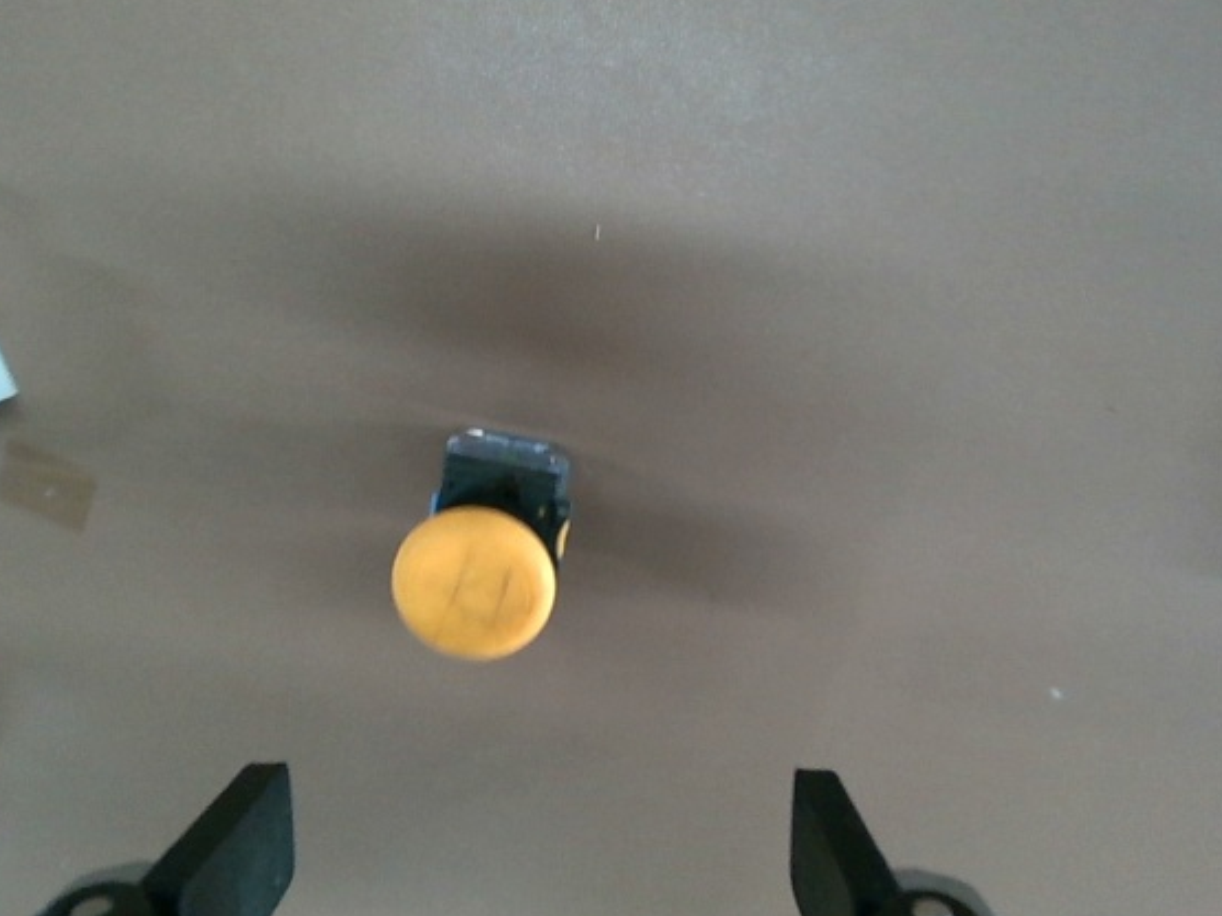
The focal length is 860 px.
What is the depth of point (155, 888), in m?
0.113
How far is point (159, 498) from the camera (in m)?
0.274
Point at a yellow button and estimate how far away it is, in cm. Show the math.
Position in the image: (472, 575)
Edge pixels: (393, 583), (555, 583)
Size in pixels = 555 - 393 = 162 px
Actual size: about 3.9 cm
Distance from the camera = focal length * actual size / size in pixels = 860 * 3.9 / 162 = 20.7 cm
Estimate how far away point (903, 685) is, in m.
0.303
